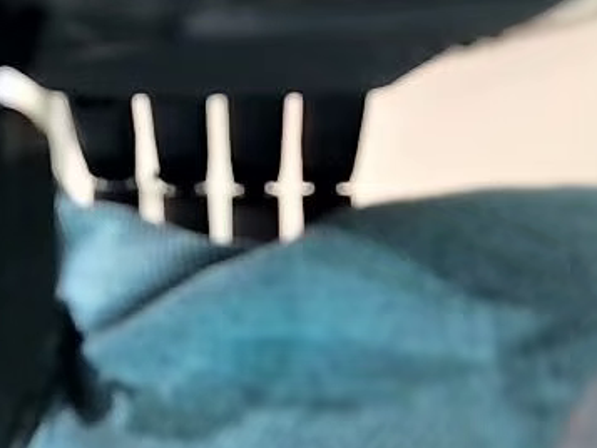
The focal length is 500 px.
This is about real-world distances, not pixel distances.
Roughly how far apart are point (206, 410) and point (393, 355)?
0.035 metres

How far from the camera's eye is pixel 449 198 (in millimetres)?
107

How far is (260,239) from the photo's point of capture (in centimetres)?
13.6

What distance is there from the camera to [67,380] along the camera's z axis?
91mm

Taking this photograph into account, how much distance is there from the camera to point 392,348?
0.092 metres

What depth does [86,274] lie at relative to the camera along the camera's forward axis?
4.31 inches

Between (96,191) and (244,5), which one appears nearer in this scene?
(244,5)

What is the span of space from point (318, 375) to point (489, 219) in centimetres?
4.4

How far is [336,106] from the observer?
0.114 m

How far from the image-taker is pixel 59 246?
0.254 feet

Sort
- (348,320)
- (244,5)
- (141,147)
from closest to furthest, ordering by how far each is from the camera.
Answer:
(244,5) < (348,320) < (141,147)

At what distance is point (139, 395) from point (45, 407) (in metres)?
0.016

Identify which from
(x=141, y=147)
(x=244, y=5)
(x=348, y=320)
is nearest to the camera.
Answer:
(x=244, y=5)

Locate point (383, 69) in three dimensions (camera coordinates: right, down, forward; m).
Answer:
(0.013, -0.023, 0.076)

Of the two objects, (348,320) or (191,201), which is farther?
(191,201)

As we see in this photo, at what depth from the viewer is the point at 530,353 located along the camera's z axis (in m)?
0.095

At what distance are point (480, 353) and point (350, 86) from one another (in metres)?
0.053

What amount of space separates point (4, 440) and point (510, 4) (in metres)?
0.094

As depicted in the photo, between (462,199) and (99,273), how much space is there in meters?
0.079

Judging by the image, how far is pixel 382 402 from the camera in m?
0.092

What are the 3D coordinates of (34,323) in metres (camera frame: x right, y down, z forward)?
(-0.040, 0.015, 0.074)

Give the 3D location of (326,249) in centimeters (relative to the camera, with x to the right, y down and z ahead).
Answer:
(0.5, 0.5, 9.6)

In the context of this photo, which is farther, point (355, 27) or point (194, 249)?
point (194, 249)
